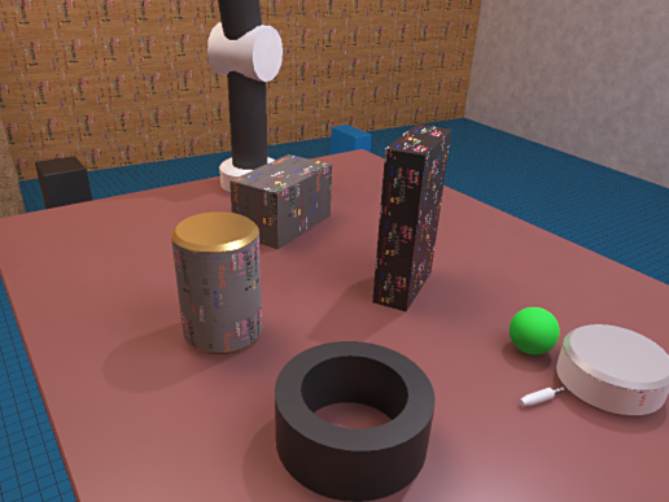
<question>Which of these two is further from the camera: the box near <284, 197>, the ball near <534, 331>? Answer in a sentence.</question>
<answer>I'd go with the box.</answer>
<question>For my depth test, please say which of the plug near <539, 396> and the point at <385, 433> is the farther object. Answer in a sentence.</question>
<answer>The plug near <539, 396> sits farther back.</answer>
<question>Is the gap between the camera and the point at <200, 369> smaller than 0.21 m?</question>
<answer>no</answer>
<question>Estimate, in the real 3D scene, the distance from the point at <358, 476> to the box near <284, 197>. I need it in m. Answer in a sentence.</question>
<answer>My estimate is 0.378 m.</answer>
<question>the depth at the point at <55, 310>? I need it in m. Tell me briefly.</question>
<answer>0.548 m, roughly.</answer>
<question>Which is closer to the camera if you compare the point at <358, 476> and the point at <279, 167>? Tell me briefly.</question>
<answer>Looks like the point at <358, 476>.</answer>
<question>distance from the ball near <534, 331> to the plug near <539, 396>? I need it in m. Tell me briefly.</question>
<answer>Estimated: 0.061 m.</answer>
